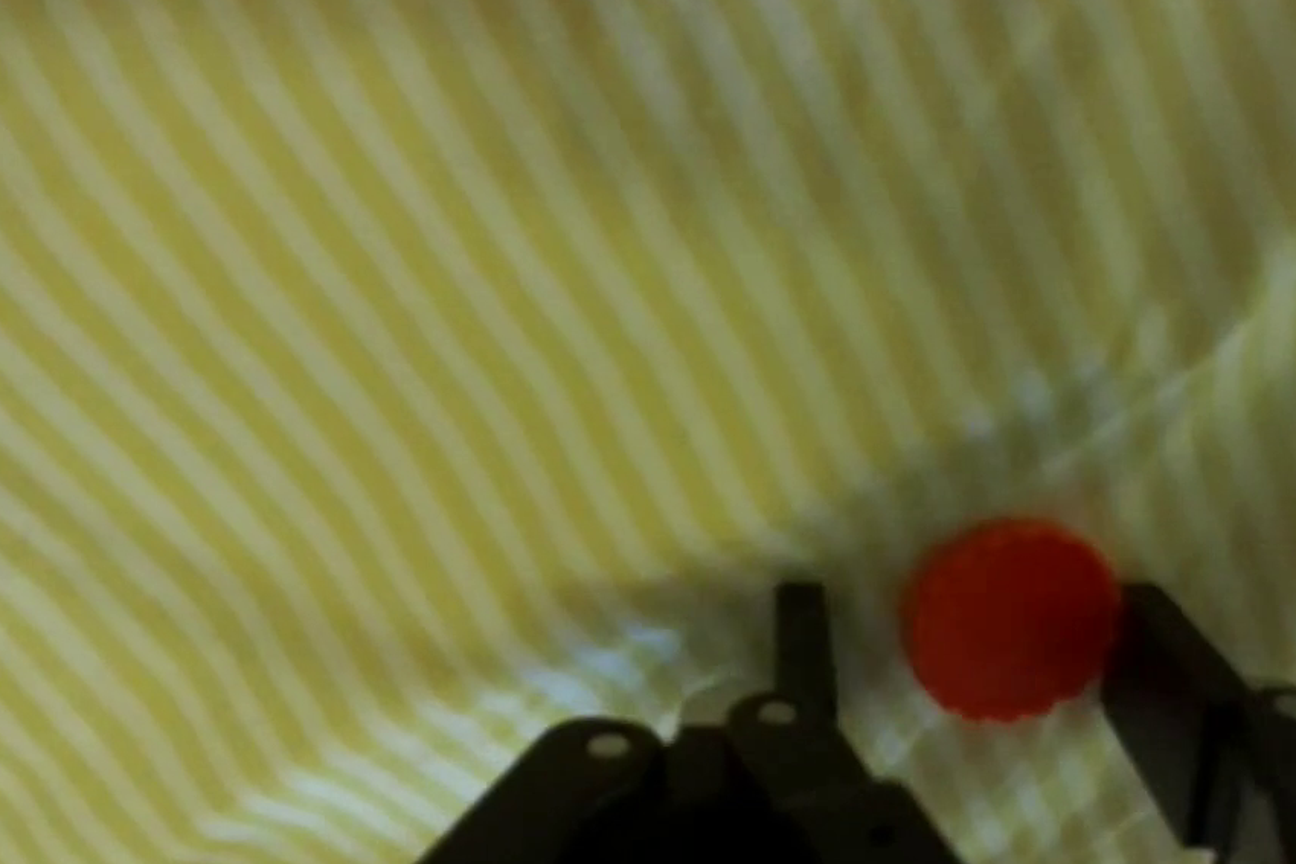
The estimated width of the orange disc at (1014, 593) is 3.0 cm.
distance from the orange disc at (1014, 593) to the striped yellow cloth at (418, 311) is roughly 8.8 cm
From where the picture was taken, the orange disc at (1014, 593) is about 15.6 cm away.
